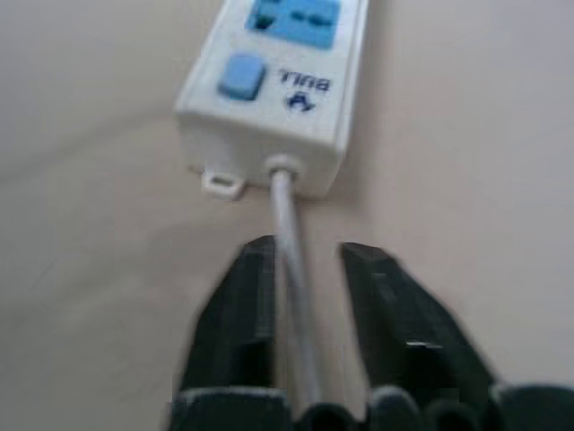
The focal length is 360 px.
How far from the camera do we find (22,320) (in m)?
0.114

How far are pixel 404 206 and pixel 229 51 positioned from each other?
9.6 cm

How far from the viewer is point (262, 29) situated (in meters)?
0.134

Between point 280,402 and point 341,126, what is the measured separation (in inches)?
3.59

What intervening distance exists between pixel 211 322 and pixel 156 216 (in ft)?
0.257

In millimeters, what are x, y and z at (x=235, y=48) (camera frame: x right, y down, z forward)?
(-16, -56, 118)

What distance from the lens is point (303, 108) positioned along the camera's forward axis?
119 millimetres

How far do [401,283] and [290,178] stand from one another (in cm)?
5.8

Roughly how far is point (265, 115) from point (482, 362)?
8.9 centimetres

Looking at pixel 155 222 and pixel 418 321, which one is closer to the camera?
pixel 418 321

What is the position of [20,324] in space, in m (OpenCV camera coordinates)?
(-0.085, 0.036, 0.114)

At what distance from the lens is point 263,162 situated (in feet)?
0.406

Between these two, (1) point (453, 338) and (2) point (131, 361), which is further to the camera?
(2) point (131, 361)

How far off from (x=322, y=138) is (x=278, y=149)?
0.050ft

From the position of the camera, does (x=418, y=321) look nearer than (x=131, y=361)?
Yes

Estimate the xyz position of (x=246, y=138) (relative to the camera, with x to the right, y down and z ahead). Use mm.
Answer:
(-12, -25, 118)

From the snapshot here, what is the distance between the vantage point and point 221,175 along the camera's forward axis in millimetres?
136

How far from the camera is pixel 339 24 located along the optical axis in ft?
0.462

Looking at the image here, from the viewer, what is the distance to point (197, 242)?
13.2 cm

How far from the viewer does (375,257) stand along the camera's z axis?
0.279ft

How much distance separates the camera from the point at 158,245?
130 mm
